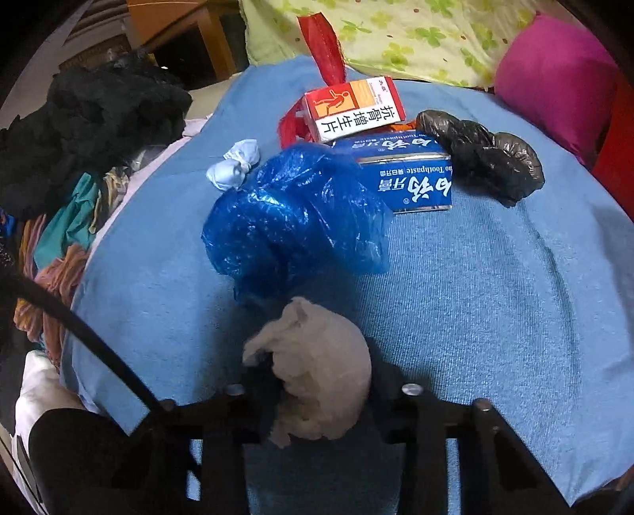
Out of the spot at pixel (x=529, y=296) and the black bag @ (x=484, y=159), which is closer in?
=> spot at pixel (x=529, y=296)
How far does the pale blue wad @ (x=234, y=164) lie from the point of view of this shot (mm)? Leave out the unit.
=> 206
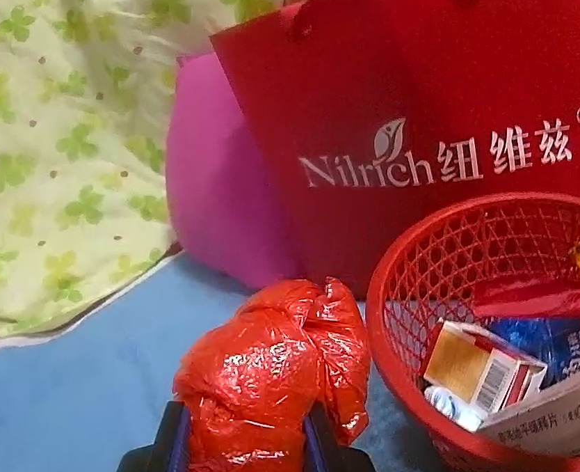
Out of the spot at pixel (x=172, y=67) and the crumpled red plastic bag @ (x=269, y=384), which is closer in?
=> crumpled red plastic bag @ (x=269, y=384)
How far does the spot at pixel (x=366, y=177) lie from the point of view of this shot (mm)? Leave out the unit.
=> 376
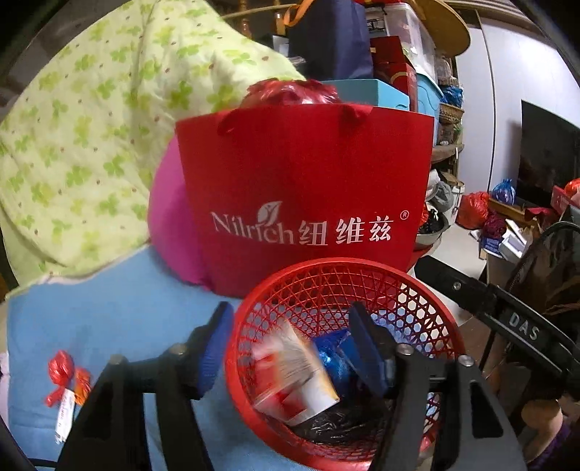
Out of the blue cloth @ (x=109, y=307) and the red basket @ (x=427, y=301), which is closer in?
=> red basket
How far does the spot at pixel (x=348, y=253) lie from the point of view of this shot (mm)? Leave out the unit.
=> 289
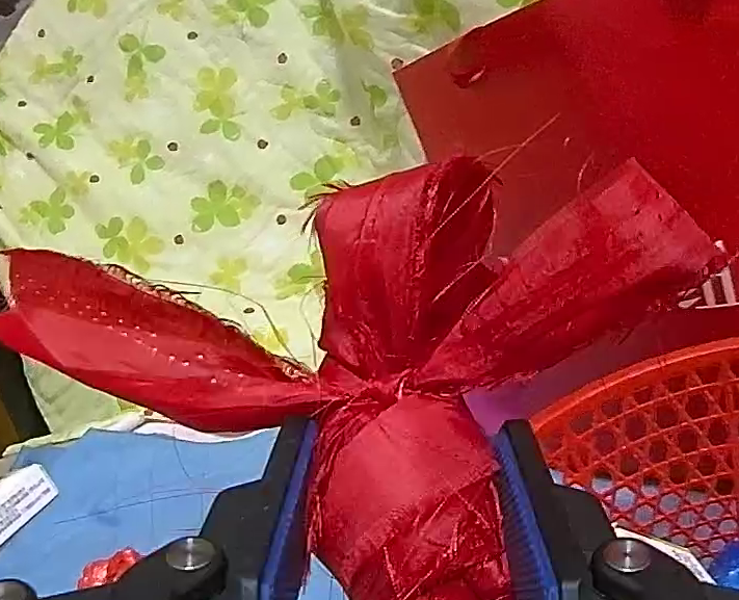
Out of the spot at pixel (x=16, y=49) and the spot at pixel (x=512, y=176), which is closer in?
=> spot at pixel (x=512, y=176)
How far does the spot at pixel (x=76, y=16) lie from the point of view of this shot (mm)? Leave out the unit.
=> 1149
